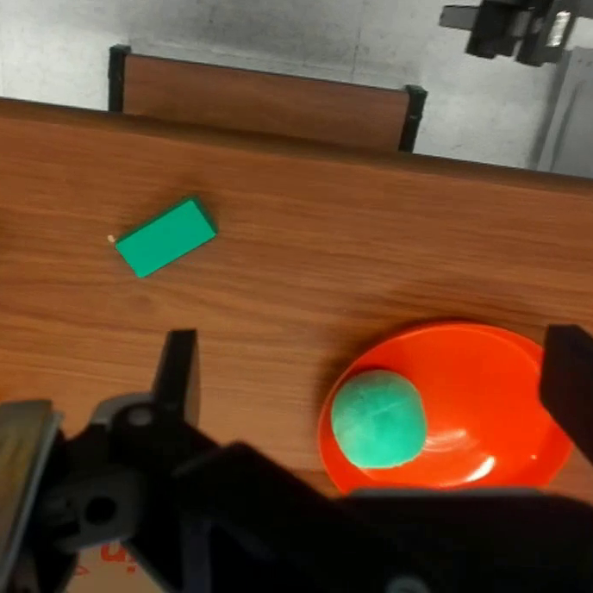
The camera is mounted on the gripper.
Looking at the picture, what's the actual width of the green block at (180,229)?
I'd put it at 2.9 cm.
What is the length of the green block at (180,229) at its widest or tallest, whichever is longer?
Roughly 6.3 cm at its longest.
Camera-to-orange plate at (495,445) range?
It's about 47.7 cm away.
